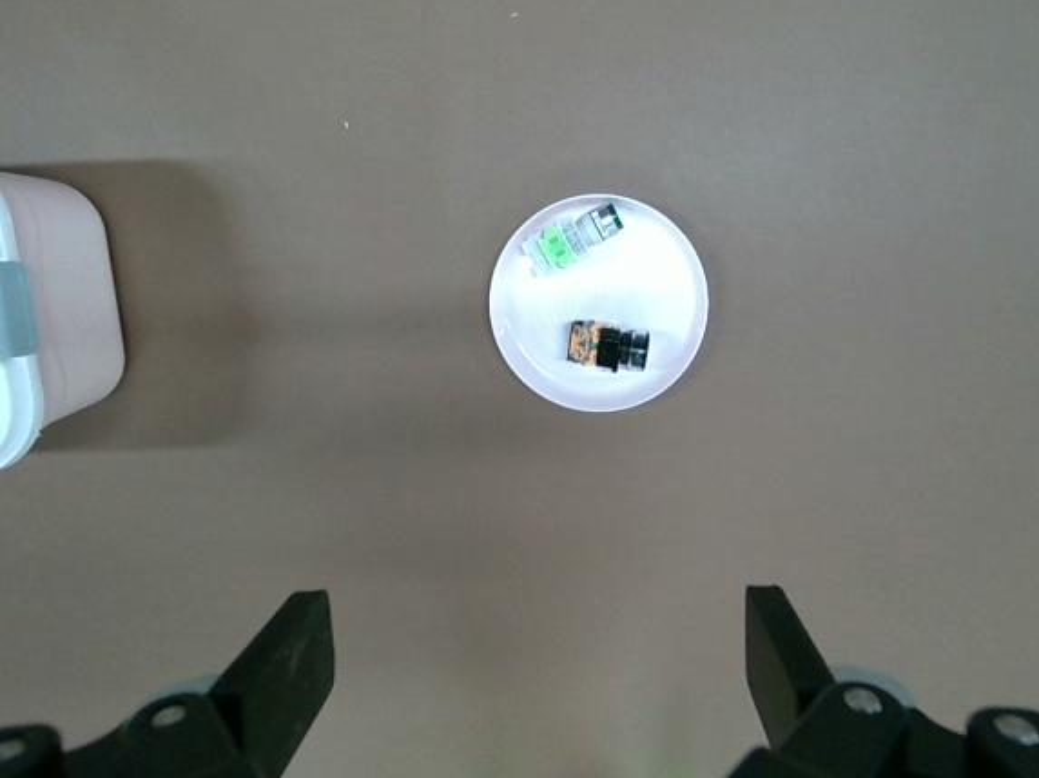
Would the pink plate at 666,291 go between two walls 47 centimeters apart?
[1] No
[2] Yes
2

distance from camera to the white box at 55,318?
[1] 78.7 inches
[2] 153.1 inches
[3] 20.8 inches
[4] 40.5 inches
3

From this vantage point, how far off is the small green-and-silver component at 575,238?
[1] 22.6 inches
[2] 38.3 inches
1

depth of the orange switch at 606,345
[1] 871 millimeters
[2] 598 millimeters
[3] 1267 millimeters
2

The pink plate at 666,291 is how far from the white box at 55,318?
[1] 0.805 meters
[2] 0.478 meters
2

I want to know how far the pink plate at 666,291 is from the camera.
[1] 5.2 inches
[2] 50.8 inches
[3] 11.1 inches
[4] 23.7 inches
4

